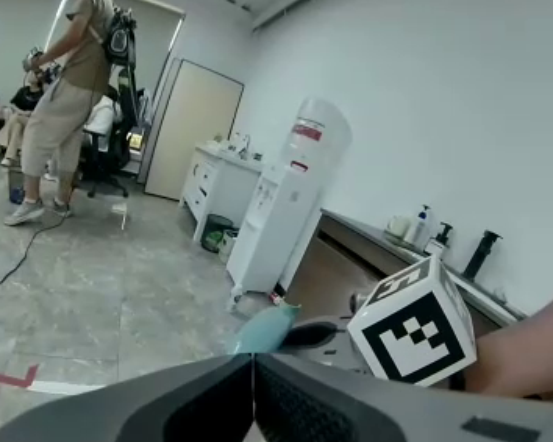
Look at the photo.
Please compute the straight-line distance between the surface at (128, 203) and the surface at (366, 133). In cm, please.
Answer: 227.9
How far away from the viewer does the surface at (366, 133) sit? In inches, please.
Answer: 51.9
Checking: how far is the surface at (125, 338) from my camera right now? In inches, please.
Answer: 32.0
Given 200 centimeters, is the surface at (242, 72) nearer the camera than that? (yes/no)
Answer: No.
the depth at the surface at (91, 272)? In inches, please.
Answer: 42.3
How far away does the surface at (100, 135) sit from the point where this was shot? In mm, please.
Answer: 1866
